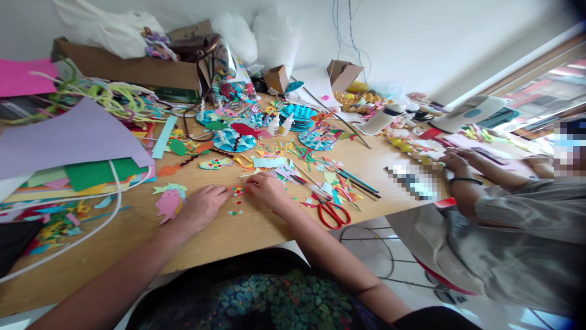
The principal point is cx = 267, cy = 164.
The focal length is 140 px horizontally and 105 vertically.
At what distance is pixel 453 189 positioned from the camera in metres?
0.510

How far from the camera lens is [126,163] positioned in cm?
32.8

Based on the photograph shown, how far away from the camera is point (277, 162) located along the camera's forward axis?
1.407ft

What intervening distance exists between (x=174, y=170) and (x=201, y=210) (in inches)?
6.91

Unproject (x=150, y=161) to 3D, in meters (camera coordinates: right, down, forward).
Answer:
(-0.278, -0.008, 0.340)

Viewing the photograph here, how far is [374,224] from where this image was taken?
1.102 m

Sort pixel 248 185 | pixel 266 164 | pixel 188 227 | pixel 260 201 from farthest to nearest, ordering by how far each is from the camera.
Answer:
pixel 266 164 > pixel 248 185 > pixel 260 201 > pixel 188 227

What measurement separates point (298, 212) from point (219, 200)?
5.93 inches

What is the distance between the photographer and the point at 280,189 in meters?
0.287

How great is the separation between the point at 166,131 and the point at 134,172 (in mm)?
181

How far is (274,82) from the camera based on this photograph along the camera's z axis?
731 millimetres

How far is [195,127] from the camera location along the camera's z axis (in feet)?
1.542

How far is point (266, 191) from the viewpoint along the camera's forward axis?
280 mm

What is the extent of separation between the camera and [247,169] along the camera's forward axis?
1.288ft

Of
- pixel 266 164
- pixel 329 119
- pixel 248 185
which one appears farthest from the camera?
pixel 329 119

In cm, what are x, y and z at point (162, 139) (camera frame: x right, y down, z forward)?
(-28.8, -9.0, 39.4)

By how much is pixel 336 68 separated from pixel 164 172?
3.766 feet

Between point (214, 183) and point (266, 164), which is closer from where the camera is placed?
point (214, 183)

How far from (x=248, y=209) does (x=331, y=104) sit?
883 mm

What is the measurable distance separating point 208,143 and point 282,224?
349 millimetres

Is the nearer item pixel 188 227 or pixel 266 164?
pixel 188 227

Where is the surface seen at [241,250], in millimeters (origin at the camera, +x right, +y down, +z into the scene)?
(-46, 202, 254)

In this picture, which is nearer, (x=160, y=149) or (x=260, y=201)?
(x=260, y=201)
